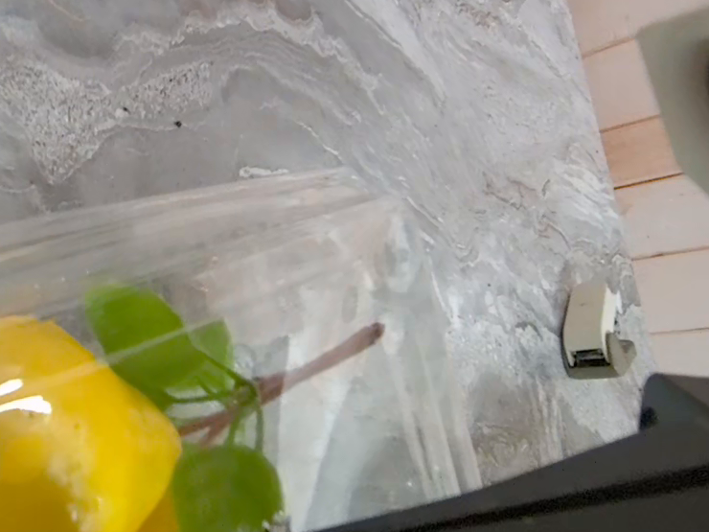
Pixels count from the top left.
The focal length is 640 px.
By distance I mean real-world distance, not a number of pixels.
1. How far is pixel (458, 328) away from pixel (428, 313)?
About 32mm.
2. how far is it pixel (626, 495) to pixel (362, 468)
About 159mm.
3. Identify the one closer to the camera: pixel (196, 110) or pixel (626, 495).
Pixel (626, 495).
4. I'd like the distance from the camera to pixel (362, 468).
About 274mm.
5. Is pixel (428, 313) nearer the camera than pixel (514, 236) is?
Yes.
